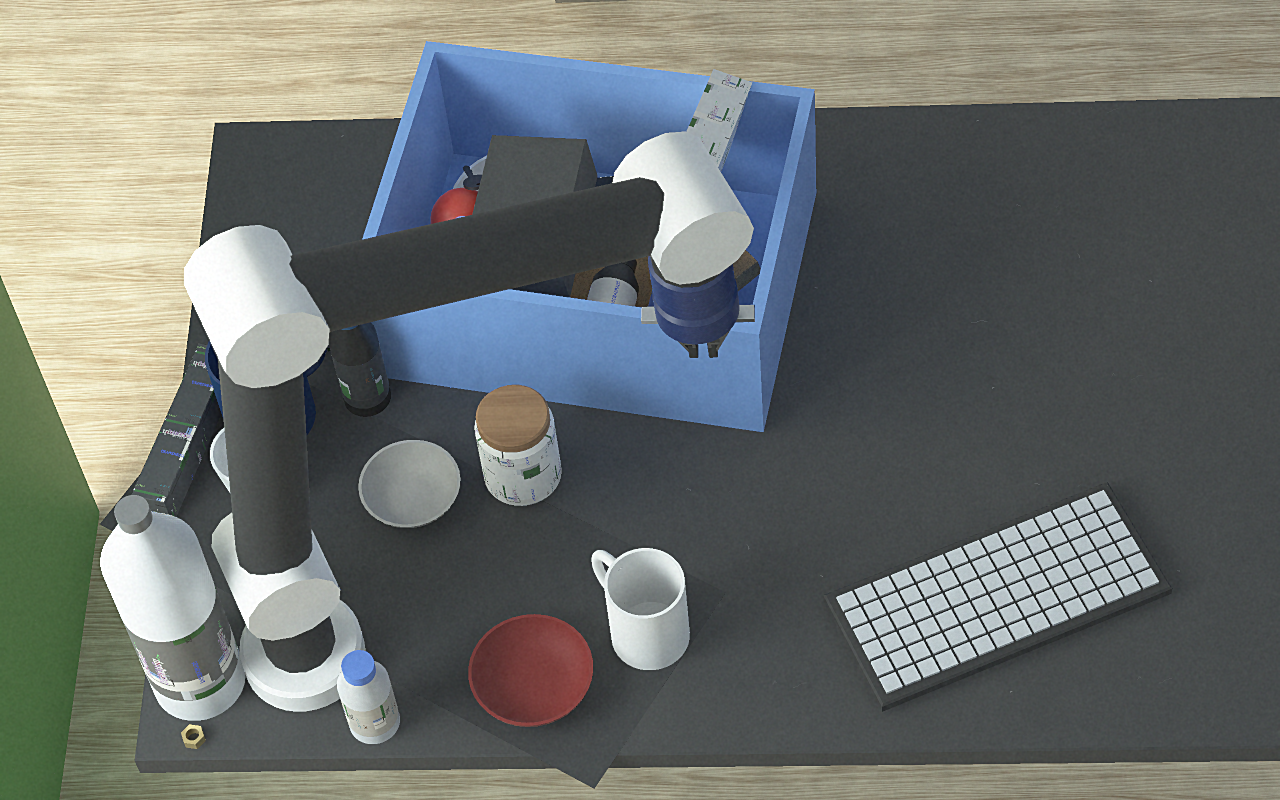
What's the depth to pixel (374,673)? Measure in m. Number only.
=> 2.62
Work out how far the jar at (517,445) is from the camera's viewpoint. Measure in m. Number only.
=> 2.73
So how far away from us is the bottle at (172,611) in this picture? Measure in m. Number only.
=> 2.55
The jar at (517,445) to the bowl at (530,670), how far? Measure in m. Number only.
=> 0.21
What's the range from the camera to the mug at (645,606)? Measure in m. Number only.
=> 2.75
Please tell me the depth of the bowl at (530,670) as seen from the camera. Measure in m. Number only.
=> 2.72
Which has the larger depth value, pixel (588,54) or pixel (316,683)?
=> pixel (588,54)
Distance between the mug at (645,606) and the bottle at (172,611) please
Measure in m. Number only.
=> 0.46
